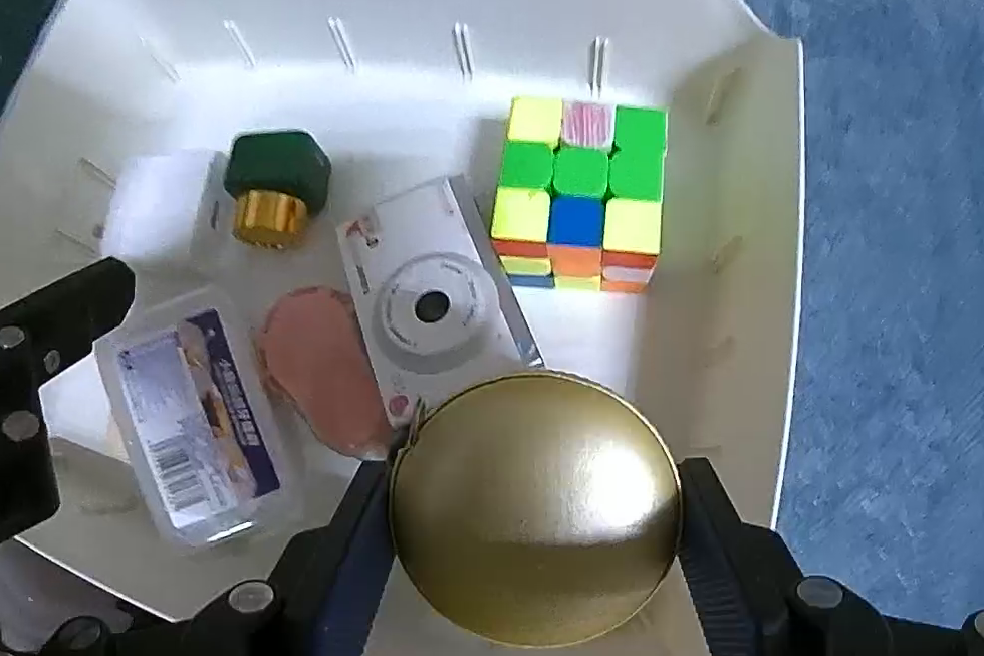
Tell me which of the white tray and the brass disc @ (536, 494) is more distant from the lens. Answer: the white tray
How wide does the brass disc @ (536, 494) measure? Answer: 5.0 centimeters
